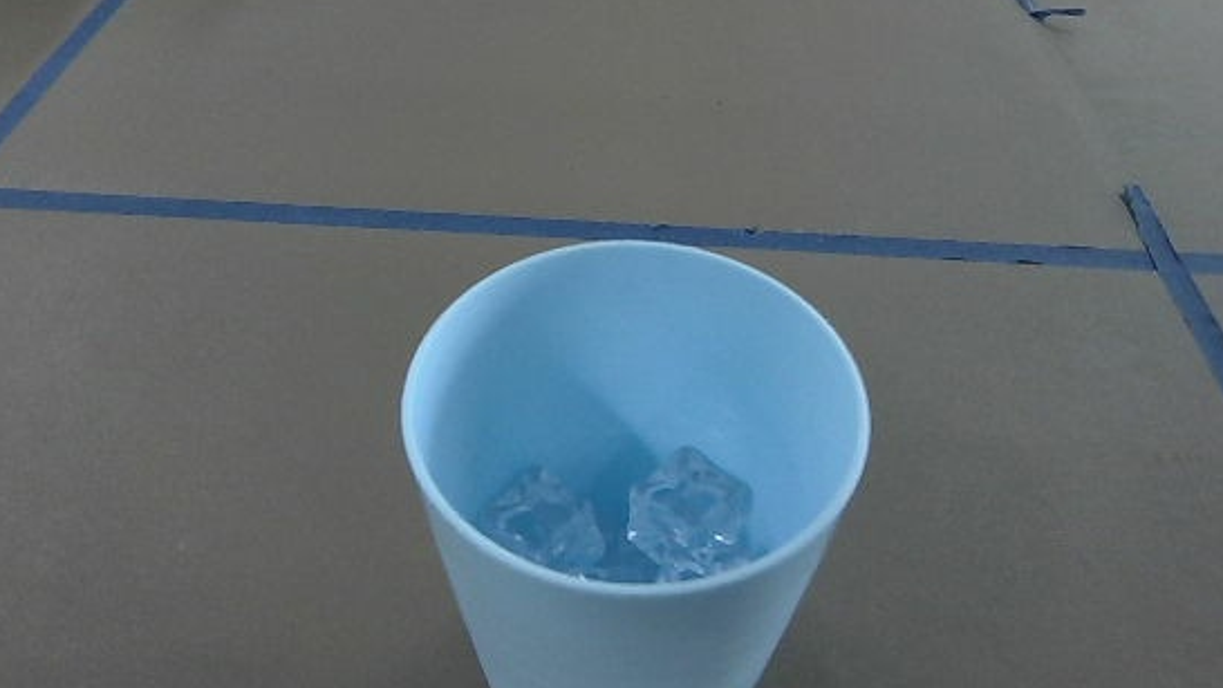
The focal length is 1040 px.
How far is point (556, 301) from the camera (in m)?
0.20
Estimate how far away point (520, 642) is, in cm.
16.6
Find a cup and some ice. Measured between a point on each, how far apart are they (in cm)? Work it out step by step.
Cup: at (587, 359), depth: about 21.3 cm
Ice: at (693, 505), depth: about 21.6 cm
Offset in the image plane: about 3.8 cm
Depth offset = 21.6 - 21.3 = 0.3 cm
Total distance = sqrt(offset in the image plane^2 + depth offset^2) = sqrt(3.8^2 + 0.3^2) = 3.8 cm
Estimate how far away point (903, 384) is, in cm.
29.3
